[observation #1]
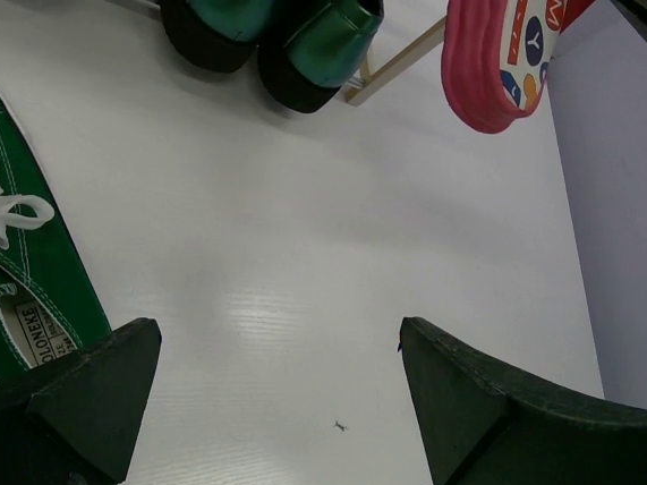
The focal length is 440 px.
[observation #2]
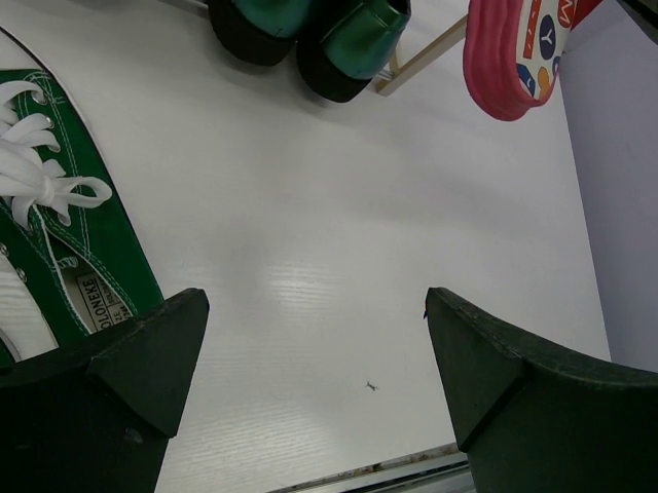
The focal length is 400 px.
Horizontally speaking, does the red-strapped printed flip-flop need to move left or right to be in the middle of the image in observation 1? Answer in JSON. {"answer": "left"}
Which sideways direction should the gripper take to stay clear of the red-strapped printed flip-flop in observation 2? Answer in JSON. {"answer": "left"}
